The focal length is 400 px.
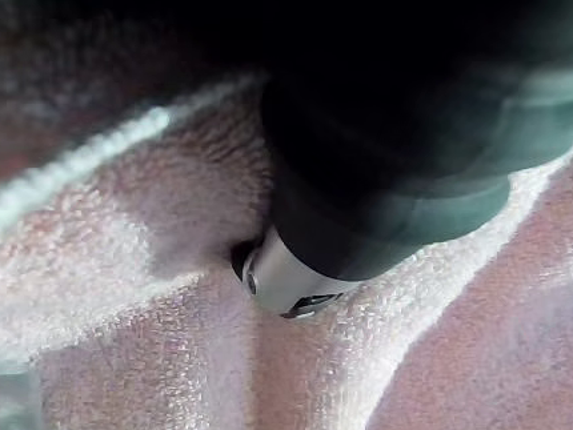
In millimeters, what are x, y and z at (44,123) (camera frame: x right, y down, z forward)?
(-58, -22, 95)

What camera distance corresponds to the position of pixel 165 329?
4.33 inches

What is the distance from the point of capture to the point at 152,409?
11.6 cm

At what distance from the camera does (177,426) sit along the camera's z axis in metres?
0.118

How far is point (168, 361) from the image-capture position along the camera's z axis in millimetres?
112

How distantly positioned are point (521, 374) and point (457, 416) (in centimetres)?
2.3

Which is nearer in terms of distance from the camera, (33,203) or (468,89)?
(468,89)

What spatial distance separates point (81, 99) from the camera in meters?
0.095

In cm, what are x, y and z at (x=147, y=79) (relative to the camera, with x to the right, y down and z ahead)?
(-3.3, -3.2, 9.5)

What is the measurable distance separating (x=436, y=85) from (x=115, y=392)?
0.114 m

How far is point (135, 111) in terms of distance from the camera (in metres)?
0.094

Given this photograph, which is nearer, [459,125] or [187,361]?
[459,125]

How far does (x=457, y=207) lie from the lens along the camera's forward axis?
7.7cm

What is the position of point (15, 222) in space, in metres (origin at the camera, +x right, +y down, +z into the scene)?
(-0.067, 0.002, 0.097)

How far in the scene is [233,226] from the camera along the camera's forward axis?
97 millimetres

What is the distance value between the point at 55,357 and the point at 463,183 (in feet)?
0.384

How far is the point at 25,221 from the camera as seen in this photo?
9.7cm

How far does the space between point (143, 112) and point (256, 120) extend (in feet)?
0.087

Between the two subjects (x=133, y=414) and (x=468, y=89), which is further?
(x=133, y=414)

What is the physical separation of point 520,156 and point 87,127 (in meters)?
0.091

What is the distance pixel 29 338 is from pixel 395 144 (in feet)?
0.352
